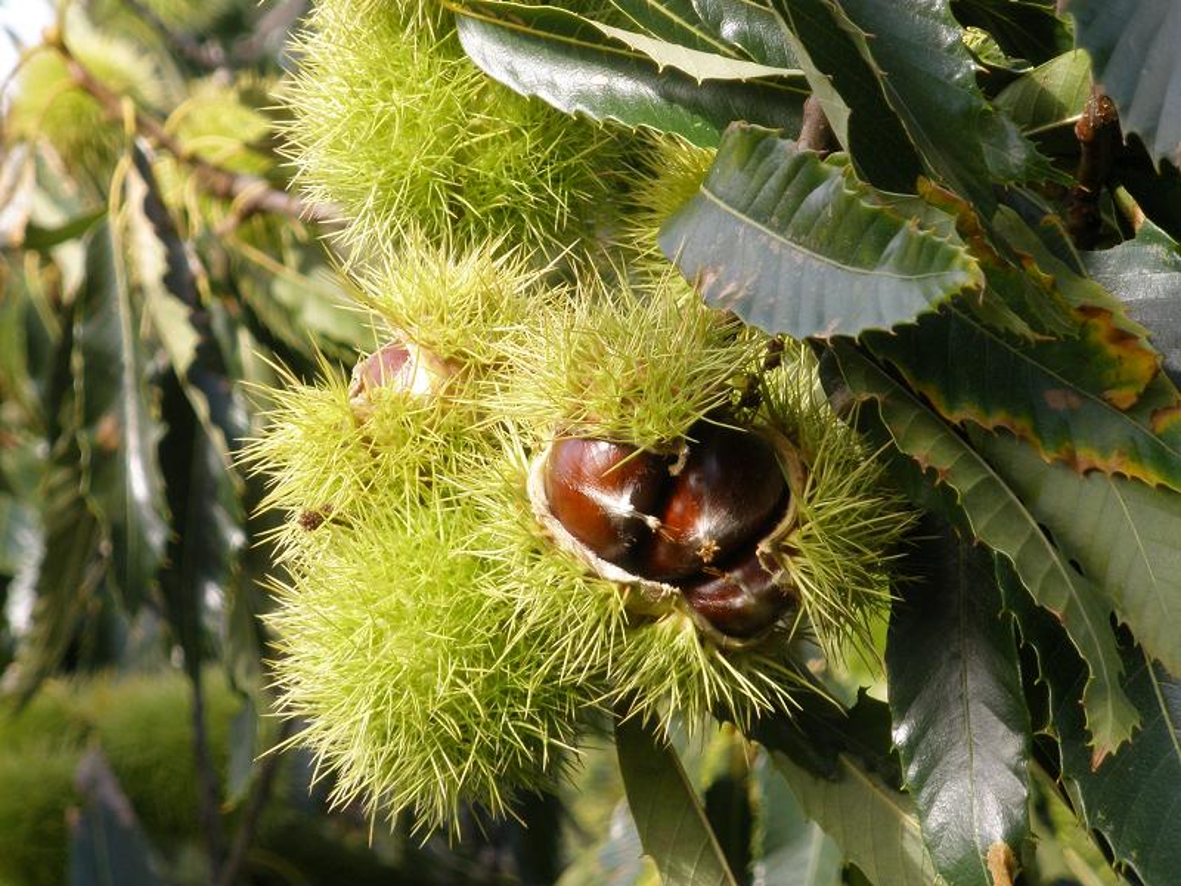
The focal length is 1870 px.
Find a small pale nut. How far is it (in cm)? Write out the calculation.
Location: (396, 374)
Opposite edges: (349, 389), (448, 361)
Span in pixels = sqrt((448 - 349)**2 + (389 - 361)**2) = 103 px
Real span ~ 1.8 cm
Distance from the camera = focal length * real span / span in pixels = 1870 * 1.8 / 103 = 32.7 cm
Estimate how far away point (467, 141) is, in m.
0.32
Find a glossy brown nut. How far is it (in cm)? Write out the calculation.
Location: (716, 502)
Opposite edges: (660, 579), (762, 439)
Span in pixels = sqrt((762 - 660)**2 + (579 - 439)**2) = 173 px
Real span ~ 2.7 cm
Distance from the camera = focal length * real span / span in pixels = 1870 * 2.7 / 173 = 29.2 cm
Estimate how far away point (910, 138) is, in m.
0.27
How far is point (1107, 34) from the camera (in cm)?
26.6
